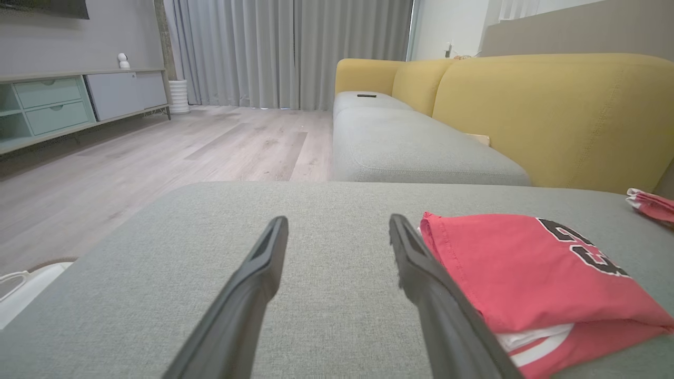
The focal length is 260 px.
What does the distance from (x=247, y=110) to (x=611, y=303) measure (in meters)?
3.758

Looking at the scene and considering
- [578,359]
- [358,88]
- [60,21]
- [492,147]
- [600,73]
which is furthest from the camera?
[358,88]

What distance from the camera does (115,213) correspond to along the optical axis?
1047 mm

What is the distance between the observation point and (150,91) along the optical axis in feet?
7.715

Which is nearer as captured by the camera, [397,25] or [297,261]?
[297,261]

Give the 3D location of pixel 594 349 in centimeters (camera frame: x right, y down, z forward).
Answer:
(22.0, 12.7, 20.4)

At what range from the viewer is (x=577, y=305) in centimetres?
21.0

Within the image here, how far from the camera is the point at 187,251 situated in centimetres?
30.4

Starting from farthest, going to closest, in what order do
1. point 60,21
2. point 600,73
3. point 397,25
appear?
point 397,25
point 60,21
point 600,73

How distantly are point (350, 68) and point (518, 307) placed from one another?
9.732 ft

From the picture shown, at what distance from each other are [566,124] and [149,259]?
985 millimetres

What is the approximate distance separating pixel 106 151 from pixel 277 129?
4.354 feet

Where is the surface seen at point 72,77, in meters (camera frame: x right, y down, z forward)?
(-1.723, -0.806, 1.580)

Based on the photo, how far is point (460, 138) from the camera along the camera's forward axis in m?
0.965

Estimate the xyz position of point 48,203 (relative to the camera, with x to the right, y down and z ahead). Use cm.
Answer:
(-129.0, 1.5, 108.3)

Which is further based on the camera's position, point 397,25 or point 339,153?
point 397,25

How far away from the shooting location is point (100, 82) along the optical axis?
1784 millimetres

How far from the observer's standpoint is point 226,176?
144.1cm

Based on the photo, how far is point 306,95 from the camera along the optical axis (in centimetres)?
370.9

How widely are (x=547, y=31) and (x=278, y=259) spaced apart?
65.37 inches

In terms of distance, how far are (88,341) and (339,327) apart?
8.43 inches

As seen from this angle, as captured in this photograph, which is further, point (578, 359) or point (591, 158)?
point (591, 158)

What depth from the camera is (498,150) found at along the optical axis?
38.30 inches
